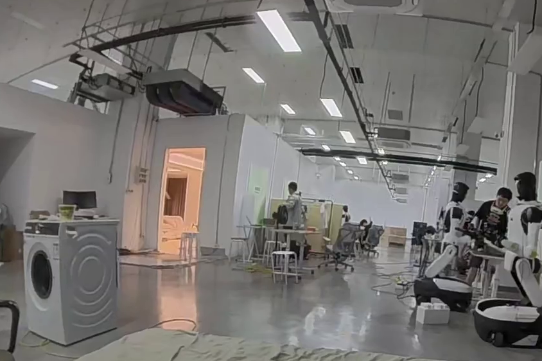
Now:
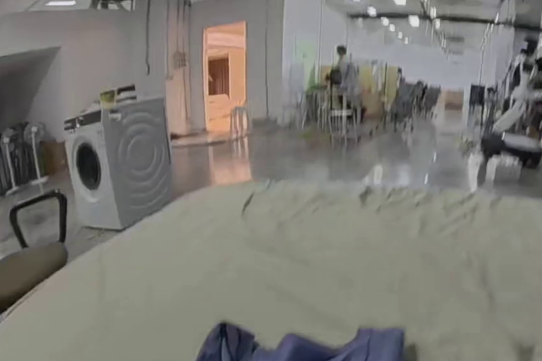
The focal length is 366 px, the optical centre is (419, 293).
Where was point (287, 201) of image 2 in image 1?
[208, 359]
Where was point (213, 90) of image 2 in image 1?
[169, 209]
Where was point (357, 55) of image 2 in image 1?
[306, 193]
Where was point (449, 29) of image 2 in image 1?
[394, 168]
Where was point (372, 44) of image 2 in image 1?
[322, 179]
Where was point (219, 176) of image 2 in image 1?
[165, 302]
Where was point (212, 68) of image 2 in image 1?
[170, 187]
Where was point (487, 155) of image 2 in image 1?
[418, 300]
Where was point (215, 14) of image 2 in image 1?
[179, 135]
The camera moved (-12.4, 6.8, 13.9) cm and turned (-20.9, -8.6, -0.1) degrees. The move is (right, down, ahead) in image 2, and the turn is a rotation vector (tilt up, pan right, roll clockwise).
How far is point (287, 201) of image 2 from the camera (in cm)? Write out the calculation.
Match in image 1: (208, 359)
Lens distortion: too large to triangulate
Estimated depth ~ 92.5 cm
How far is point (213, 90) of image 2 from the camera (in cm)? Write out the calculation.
Match in image 1: (169, 209)
Lens distortion: too large to triangulate
Estimated depth ~ 574.7 cm
